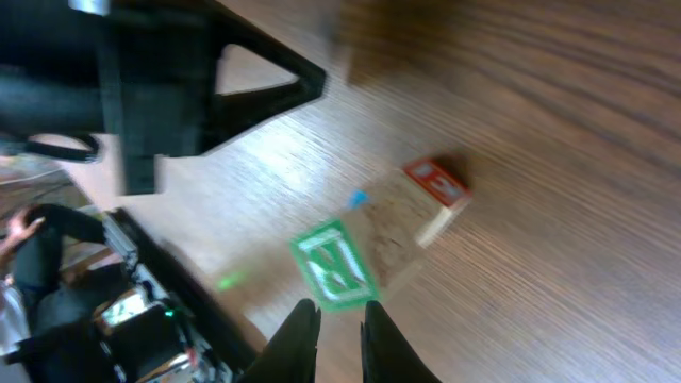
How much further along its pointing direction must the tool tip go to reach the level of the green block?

1.9 centimeters from the fingertips.

